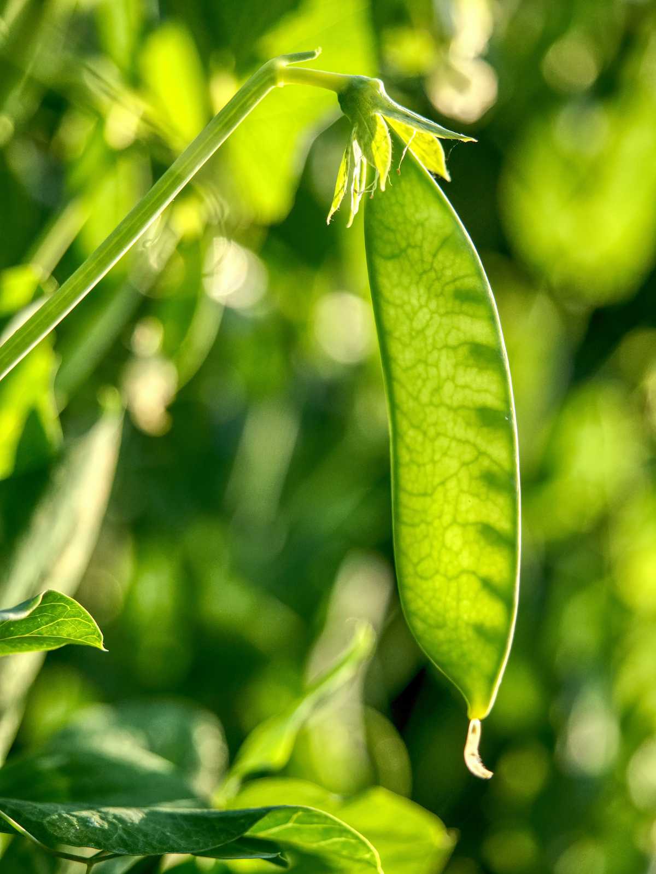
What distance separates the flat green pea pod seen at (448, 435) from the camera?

16.1 cm

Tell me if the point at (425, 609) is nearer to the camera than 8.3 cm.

nope

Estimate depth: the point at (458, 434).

16.0 cm

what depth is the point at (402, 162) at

16.2 cm

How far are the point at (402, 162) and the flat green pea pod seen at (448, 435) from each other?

3.2 cm

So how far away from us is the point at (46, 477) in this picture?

20.2 cm

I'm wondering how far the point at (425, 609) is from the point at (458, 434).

2.1 cm

